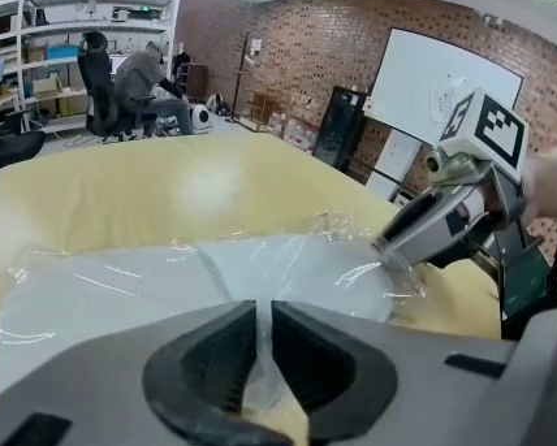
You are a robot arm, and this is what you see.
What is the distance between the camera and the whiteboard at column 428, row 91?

around 1211 mm

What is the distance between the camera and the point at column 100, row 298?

around 101 mm

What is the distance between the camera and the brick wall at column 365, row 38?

around 1742 mm

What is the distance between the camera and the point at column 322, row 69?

around 2284 mm

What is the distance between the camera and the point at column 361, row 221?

around 267 mm

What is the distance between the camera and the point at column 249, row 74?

around 3184 mm

